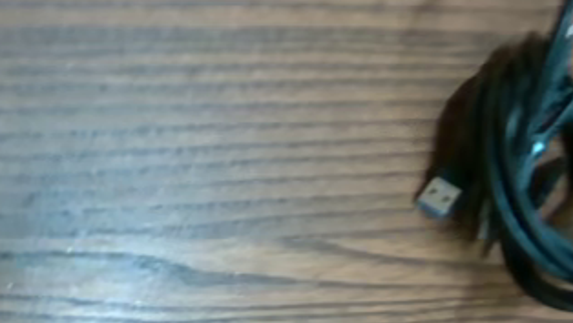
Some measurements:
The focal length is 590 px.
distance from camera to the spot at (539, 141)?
25.1 centimetres
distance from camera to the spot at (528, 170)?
23.4 centimetres
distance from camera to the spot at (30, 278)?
16.5 centimetres
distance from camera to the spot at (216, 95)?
21.0 centimetres
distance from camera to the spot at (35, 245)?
16.8 centimetres
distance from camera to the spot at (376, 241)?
22.6 centimetres
